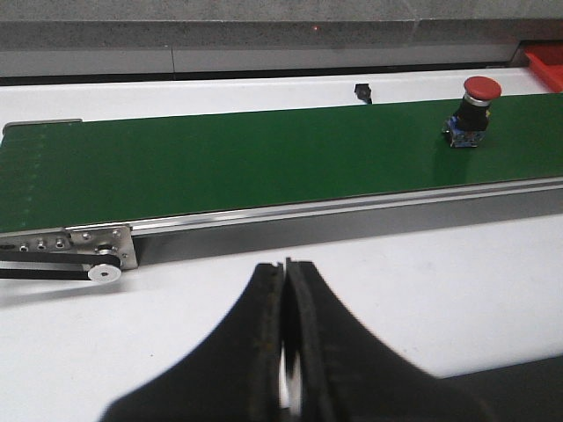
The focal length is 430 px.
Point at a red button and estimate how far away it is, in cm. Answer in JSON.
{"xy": [484, 88], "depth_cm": 45.5}
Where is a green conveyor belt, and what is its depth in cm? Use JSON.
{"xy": [118, 170], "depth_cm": 42.9}
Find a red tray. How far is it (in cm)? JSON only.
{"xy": [546, 56], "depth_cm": 76.8}
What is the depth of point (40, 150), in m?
0.440
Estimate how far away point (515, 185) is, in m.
0.465
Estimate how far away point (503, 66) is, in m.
0.773
